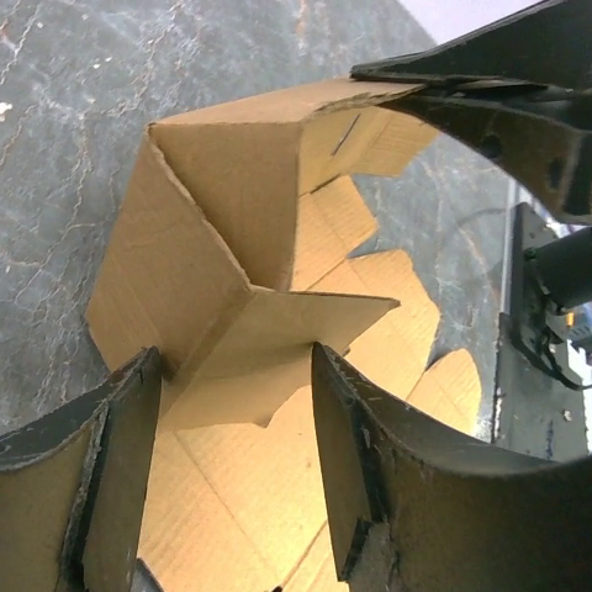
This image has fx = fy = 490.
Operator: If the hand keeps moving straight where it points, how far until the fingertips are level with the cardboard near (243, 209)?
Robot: 0.4 inches
